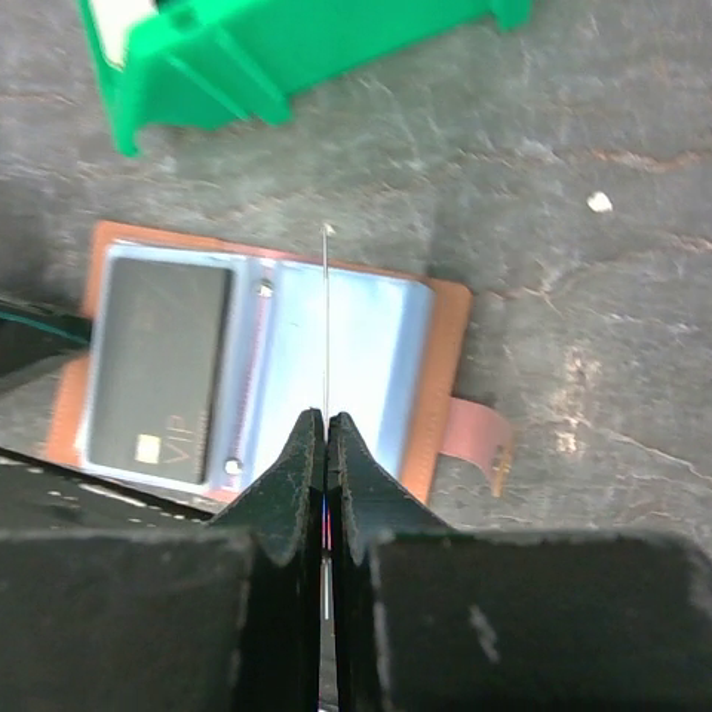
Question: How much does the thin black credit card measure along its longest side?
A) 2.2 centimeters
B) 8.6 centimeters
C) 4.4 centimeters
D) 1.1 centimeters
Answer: B

